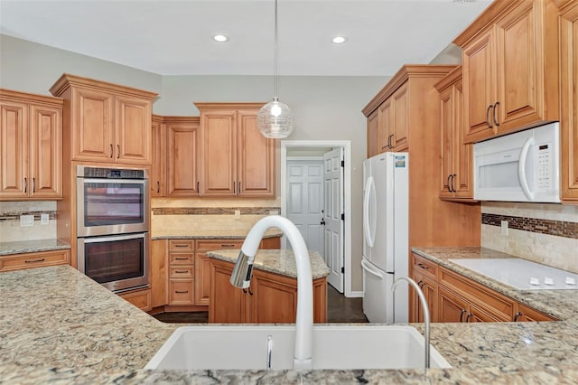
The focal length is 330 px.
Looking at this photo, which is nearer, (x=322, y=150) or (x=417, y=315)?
(x=417, y=315)

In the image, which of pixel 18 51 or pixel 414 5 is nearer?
pixel 414 5

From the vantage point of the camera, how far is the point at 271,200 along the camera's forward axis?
4.50m

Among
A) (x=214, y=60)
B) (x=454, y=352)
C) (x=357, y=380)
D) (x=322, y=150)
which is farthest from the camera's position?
(x=322, y=150)

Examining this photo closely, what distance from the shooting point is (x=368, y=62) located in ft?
13.1

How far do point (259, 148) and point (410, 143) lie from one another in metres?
1.92

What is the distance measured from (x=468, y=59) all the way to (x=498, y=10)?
39 cm

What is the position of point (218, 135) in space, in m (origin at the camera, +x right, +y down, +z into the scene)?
(-0.89, -0.72, 4.14)

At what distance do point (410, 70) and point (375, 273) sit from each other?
185 centimetres

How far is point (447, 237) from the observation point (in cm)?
290

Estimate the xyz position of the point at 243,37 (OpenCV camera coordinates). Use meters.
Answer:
(-0.47, -1.59, 3.38)

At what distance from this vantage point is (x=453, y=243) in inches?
115

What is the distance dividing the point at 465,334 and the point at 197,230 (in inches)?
151

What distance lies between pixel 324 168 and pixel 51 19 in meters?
3.90

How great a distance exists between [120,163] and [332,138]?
260 centimetres

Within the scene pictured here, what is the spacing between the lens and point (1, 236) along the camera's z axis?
3211 mm

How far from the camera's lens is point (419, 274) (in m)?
2.73

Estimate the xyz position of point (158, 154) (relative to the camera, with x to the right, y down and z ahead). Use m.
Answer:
(-1.65, -0.47, 4.16)

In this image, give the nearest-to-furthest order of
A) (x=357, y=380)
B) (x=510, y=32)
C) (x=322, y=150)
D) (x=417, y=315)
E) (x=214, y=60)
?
(x=357, y=380) < (x=510, y=32) < (x=417, y=315) < (x=214, y=60) < (x=322, y=150)

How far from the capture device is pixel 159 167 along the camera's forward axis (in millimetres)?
4188

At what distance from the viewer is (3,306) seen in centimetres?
129

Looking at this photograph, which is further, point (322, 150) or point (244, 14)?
point (322, 150)

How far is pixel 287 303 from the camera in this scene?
209cm
